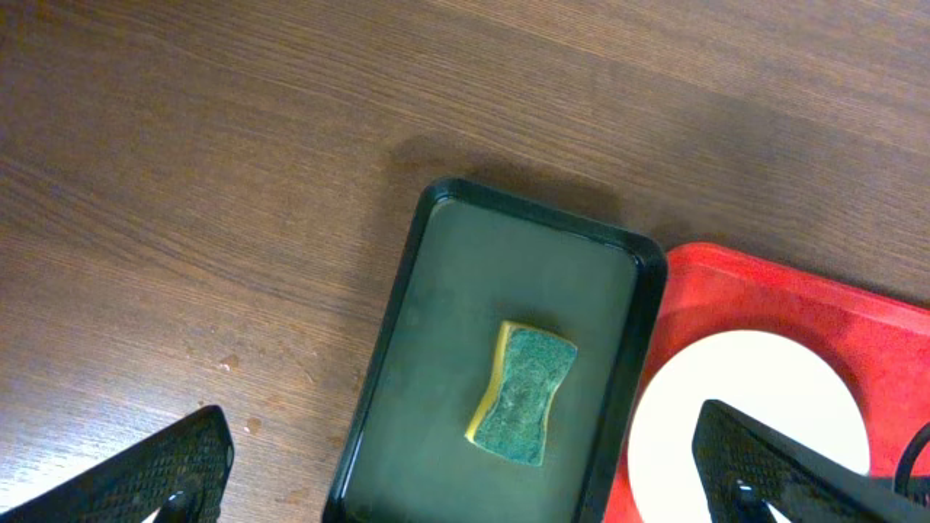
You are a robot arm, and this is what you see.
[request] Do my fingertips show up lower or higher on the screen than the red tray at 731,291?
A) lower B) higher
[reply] A) lower
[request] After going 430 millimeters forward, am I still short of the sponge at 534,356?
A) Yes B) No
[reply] B) No
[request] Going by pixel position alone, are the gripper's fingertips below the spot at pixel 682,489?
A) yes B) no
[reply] B) no
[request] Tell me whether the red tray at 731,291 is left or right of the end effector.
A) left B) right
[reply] B) right
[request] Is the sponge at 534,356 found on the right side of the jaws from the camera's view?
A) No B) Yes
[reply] B) Yes
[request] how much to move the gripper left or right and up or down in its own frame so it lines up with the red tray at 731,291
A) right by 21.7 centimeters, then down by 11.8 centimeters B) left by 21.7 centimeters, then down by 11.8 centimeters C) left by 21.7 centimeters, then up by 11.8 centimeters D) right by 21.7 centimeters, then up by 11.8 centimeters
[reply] A) right by 21.7 centimeters, then down by 11.8 centimeters
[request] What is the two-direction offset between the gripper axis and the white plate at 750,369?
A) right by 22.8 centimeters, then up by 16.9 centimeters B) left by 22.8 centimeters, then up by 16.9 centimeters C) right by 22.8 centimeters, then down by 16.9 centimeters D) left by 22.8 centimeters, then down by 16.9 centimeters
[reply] C) right by 22.8 centimeters, then down by 16.9 centimeters
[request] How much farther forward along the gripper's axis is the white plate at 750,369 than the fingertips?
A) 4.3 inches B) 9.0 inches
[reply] B) 9.0 inches
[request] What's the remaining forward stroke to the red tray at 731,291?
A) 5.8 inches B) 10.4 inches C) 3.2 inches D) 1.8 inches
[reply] B) 10.4 inches
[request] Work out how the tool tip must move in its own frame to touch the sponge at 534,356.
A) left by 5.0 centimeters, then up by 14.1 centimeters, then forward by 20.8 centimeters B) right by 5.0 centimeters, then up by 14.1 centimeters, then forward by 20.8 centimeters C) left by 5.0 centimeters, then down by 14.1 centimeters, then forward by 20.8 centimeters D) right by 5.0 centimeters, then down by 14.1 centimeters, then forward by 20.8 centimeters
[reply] D) right by 5.0 centimeters, then down by 14.1 centimeters, then forward by 20.8 centimeters
